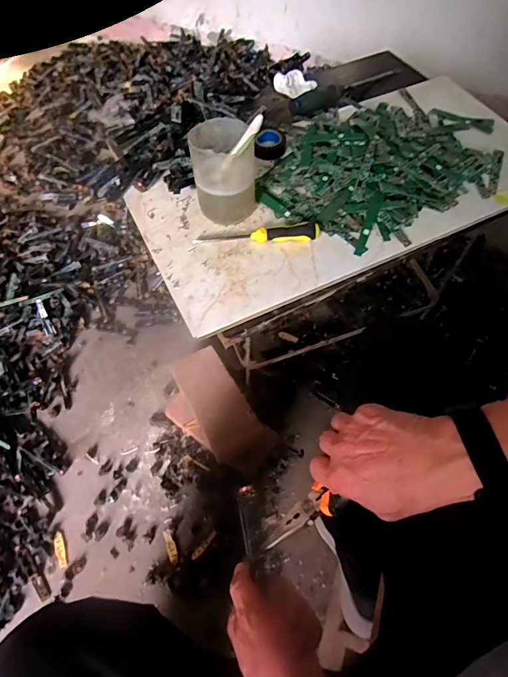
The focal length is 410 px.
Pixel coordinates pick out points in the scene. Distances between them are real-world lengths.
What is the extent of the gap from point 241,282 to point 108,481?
1.712 ft

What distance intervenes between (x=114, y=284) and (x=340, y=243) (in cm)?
64.5

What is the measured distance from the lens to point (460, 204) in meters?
0.551

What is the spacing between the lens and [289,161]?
1.918 feet

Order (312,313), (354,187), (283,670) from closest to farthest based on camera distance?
(283,670) → (354,187) → (312,313)

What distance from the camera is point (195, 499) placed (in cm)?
77.5

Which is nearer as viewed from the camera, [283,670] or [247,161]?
[283,670]

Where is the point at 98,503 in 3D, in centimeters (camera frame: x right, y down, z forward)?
(-29.0, 30.6, 76.5)

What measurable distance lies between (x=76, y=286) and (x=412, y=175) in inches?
30.28

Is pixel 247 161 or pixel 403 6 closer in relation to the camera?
pixel 247 161

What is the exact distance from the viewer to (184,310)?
1.539 feet

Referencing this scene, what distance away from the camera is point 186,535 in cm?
74.6

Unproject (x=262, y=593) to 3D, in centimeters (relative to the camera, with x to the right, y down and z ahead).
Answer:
(0.7, 21.1, 34.0)

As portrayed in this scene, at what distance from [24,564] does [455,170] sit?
0.923 m

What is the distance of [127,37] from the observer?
55.86 inches

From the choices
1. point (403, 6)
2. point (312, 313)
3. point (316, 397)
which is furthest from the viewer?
point (403, 6)

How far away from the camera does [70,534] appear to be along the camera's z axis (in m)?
0.740

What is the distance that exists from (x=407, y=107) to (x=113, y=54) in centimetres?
116.7

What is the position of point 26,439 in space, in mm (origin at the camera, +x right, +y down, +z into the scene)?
(-450, 200, 816)

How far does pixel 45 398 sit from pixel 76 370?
0.267 ft

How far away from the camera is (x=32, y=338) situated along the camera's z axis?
91.9 cm

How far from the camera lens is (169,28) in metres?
1.355

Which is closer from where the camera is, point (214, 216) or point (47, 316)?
point (214, 216)
